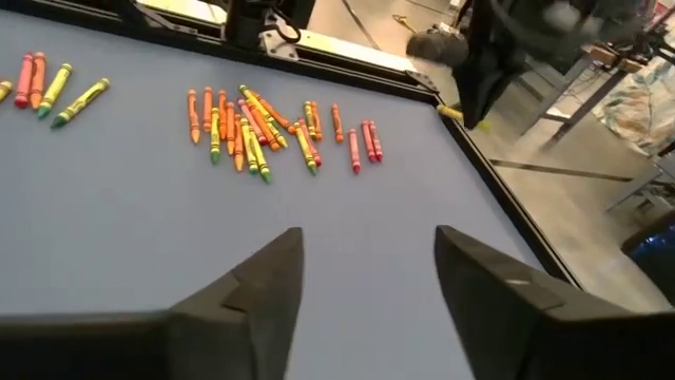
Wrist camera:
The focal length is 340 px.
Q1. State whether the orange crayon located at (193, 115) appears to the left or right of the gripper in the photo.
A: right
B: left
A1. B

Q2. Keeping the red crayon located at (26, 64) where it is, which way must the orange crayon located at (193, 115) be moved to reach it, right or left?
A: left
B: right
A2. A

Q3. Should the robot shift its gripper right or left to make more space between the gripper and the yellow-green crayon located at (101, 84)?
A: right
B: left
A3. A

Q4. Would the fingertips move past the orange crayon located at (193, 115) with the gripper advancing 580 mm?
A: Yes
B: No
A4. A

